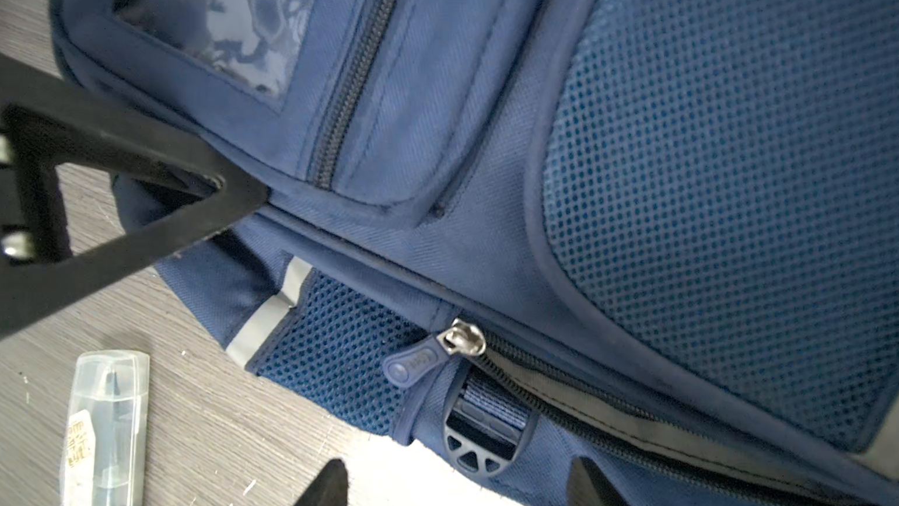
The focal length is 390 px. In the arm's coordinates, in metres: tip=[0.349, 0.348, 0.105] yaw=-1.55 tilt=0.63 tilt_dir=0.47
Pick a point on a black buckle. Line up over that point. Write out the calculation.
Black buckle: at (481, 441)
Where the gripper would land: (498, 418)
Gap right in the picture: about -0.006 m
Gap up in the picture: about -0.008 m
Picture right, in the arm's axes = (cos(yaw), sin(yaw)) = (cos(-1.55), sin(-1.55)) = (0.021, -1.000)
Picture up, in the arm's axes = (-sin(yaw), cos(yaw)) = (1.000, 0.021)
Move = gap right * picture right + gap up * picture up = -0.006 * (0.021, -1.000) + (-0.008) * (1.000, 0.021) = (-0.008, 0.006) m
Target = tip + move = (0.349, 0.348) + (-0.008, 0.006) = (0.341, 0.354) m
Length of the move = sqrt((-0.008)^2 + 0.006^2) = 0.010 m
Lined up before the move (within 0.02 m)? 0.010 < 0.02, so yes
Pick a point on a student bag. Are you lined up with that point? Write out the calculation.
Student bag: at (775, 143)
Where the gripper would land: (498, 418)
Gap right in the picture: about 0.076 m
Gap up in the picture: about 0.073 m
Picture right, in the arm's axes = (cos(yaw), sin(yaw)) = (cos(-1.55), sin(-1.55)) = (0.021, -1.000)
Picture up, in the arm's axes = (-sin(yaw), cos(yaw)) = (1.000, 0.021)
Move = gap right * picture right + gap up * picture up = 0.076 * (0.021, -1.000) + 0.073 * (1.000, 0.021) = (0.075, -0.074) m
Target = tip + move = (0.349, 0.348) + (0.075, -0.074) = (0.424, 0.274) m
Length of the move = sqrt(0.075^2 + (-0.074)^2) = 0.105 m
Lined up (within 0.02 m)? 0.105 >= 0.02, so no
